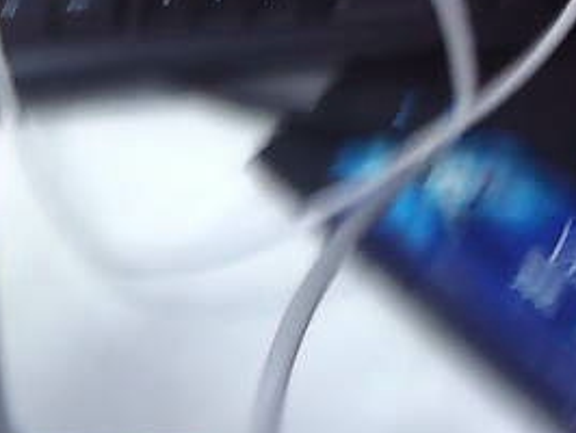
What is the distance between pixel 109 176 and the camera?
0.338m

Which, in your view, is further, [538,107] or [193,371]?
[538,107]

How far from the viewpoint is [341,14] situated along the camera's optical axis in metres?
0.349

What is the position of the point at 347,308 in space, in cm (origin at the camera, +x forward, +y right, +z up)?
(30.8, 1.8, -2.9)

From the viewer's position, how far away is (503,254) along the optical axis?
0.309 meters

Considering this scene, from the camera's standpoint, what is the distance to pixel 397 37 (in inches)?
13.65

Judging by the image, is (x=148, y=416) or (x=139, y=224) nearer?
(x=148, y=416)

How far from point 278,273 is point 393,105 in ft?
0.244

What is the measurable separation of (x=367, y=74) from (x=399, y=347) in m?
0.104

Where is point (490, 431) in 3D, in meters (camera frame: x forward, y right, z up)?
(0.285, 0.056, -0.061)

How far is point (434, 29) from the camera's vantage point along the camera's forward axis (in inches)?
13.71

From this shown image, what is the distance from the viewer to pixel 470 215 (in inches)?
12.50

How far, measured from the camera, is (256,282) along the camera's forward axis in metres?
0.313

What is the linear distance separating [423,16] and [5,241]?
0.532 ft

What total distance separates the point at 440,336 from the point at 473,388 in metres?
0.018

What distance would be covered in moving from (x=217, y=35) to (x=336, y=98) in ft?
0.154

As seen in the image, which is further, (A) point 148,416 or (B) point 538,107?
(B) point 538,107

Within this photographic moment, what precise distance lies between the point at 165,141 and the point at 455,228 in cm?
10.5

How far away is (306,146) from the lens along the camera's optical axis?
1.100 feet

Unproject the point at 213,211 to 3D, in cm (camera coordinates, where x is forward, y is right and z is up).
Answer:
(33.0, -2.5, 0.2)

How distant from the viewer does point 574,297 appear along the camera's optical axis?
30.1 cm
